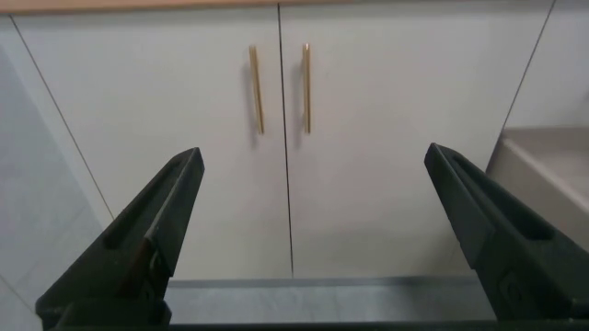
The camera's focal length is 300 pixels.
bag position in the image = Bag not found
the spot at pixel 407,142 depth value = 561 mm
cabinet doors position in the image = 275,138
the spot at pixel 157,24 to the spot at pixel 556,43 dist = 609 mm
